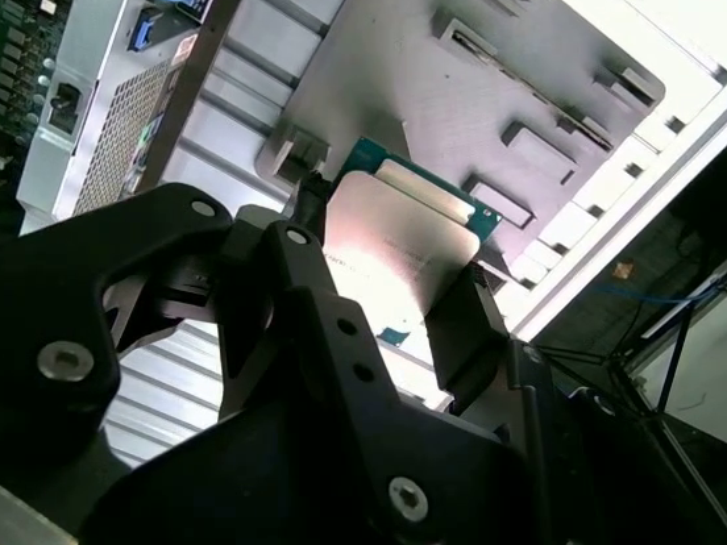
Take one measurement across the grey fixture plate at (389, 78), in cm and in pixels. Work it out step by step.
Real size ≈ 21.4 cm
Edge pixels: (327, 36), (585, 182)
Size in the image = √((585 - 327)² + (182 - 36)²) = 296 px
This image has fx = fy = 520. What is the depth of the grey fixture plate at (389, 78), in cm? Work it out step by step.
Depth = focal length × real size / size in the image = 520 × 21.4 / 296 = 37.6 cm
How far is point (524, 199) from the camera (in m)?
0.394
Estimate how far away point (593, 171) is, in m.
0.383
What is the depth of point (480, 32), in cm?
33.4
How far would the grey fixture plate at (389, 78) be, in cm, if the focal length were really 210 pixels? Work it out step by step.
Depth = focal length × real size / size in the image = 210 × 21.4 / 296 = 15.2 cm
